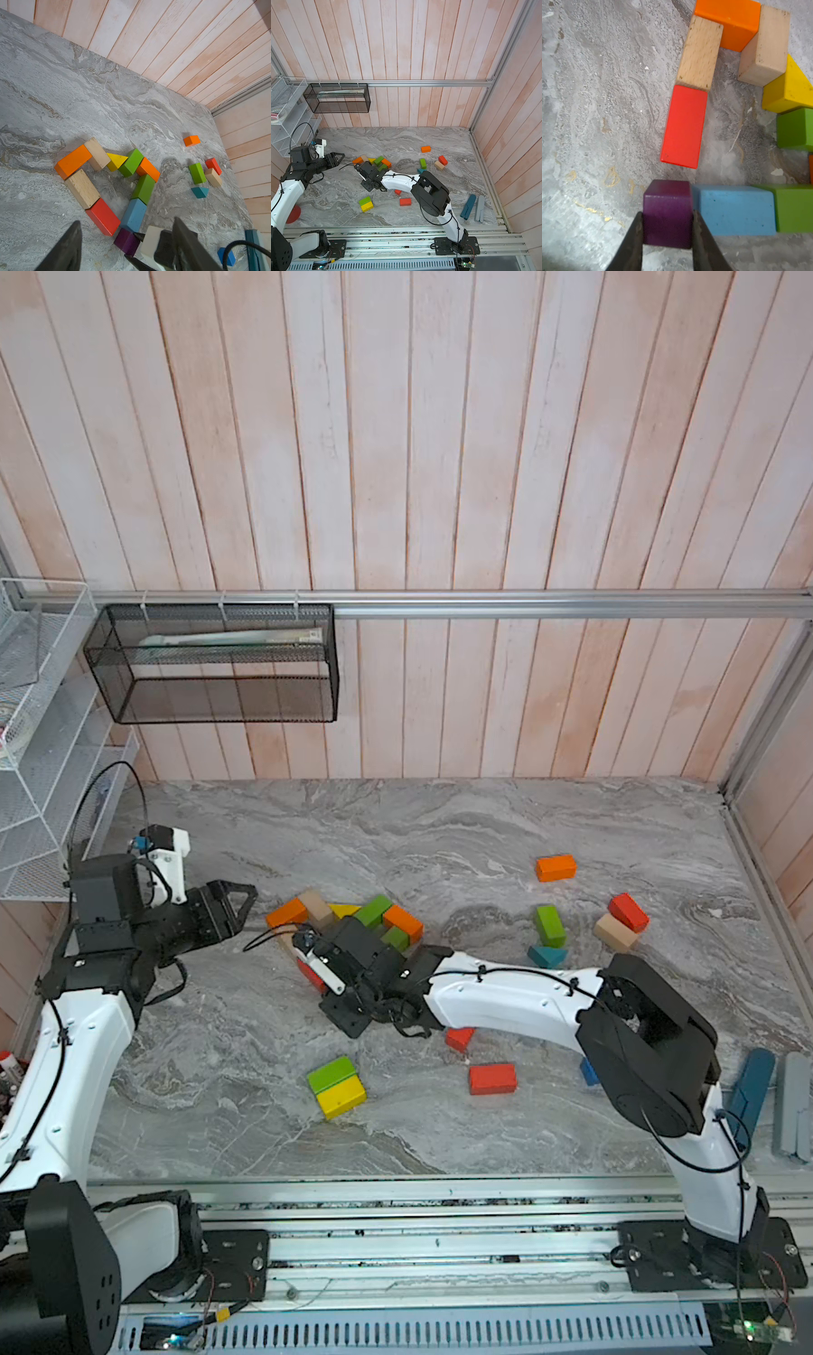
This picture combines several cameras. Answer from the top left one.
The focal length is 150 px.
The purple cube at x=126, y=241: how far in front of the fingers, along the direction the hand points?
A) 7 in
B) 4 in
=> B
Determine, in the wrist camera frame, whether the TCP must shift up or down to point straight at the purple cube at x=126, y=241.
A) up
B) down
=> B
